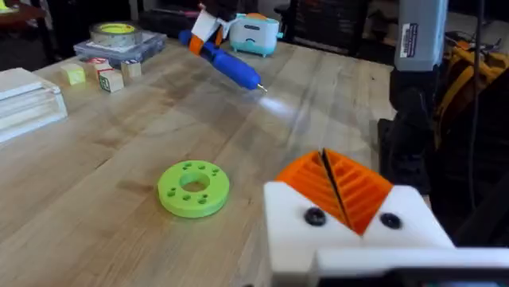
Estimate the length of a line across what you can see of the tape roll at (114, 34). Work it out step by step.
True span ≈ 11.1 cm
Opposite edges: (91, 35), (141, 35)
Span in the image = 141 − 91 = 50 px
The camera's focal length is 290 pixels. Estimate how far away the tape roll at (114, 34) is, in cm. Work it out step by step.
Depth = focal length × true span / span in the image = 290 × 11.1 / 50 = 64.4 cm
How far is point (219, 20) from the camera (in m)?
0.552
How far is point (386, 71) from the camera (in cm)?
85.2
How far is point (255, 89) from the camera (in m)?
0.648
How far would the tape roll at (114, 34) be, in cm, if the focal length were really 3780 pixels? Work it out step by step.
Depth = focal length × true span / span in the image = 3780 × 11.1 / 50 = 839.2 cm
